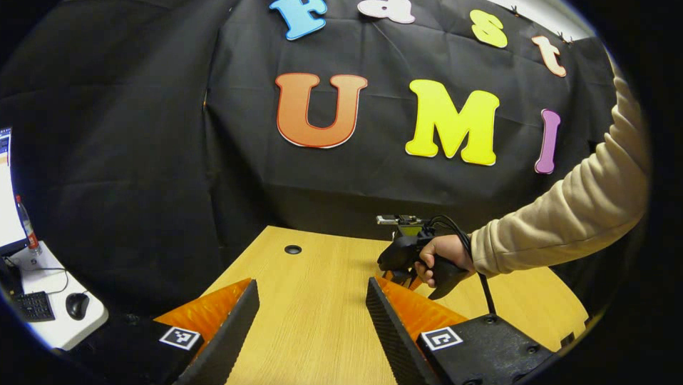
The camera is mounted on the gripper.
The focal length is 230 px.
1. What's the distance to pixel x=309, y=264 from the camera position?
roughly 0.535 m
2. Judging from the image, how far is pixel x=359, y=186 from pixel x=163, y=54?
roughly 1.016 m
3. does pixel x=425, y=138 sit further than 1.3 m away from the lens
no
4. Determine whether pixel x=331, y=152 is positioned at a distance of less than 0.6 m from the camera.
no
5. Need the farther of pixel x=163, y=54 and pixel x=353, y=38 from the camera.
pixel x=353, y=38
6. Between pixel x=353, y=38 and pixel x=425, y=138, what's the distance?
roughly 0.581 m
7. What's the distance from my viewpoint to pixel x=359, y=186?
roughly 0.839 m
